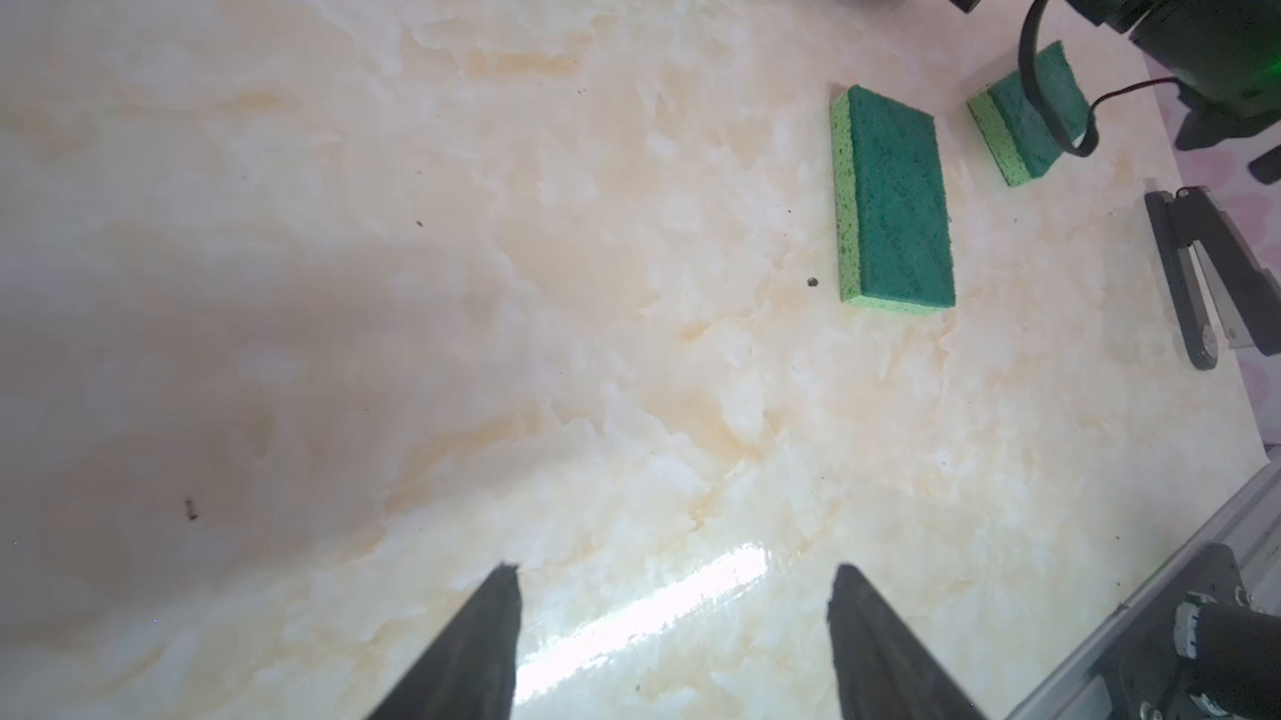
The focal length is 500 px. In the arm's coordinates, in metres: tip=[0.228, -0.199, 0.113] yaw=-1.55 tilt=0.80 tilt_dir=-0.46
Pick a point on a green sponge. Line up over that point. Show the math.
Green sponge: at (892, 217)
Going straight down, the gripper lands at: (538, 514)
Offset right in the picture ≈ 0.181 m
Offset up in the picture ≈ 0.136 m
Picture right, in the arm's axes = (cos(yaw), sin(yaw)) = (cos(-1.55), sin(-1.55)) = (0.021, -1.000)
Picture up, in the arm's axes = (-sin(yaw), cos(yaw)) = (1.000, 0.021)
Move = offset right × picture right + offset up × picture up = 0.181 × (0.021, -1.000) + 0.136 × (1.000, 0.021) = (0.140, -0.178) m
Goal = tip + move = (0.228, -0.199) + (0.140, -0.178) = (0.368, -0.377) m
Length of the move = √(0.140² + (-0.178)²) = 0.226 m
Lined up before moving (within 0.02 m)? 0.226 ≥ 0.02, so no
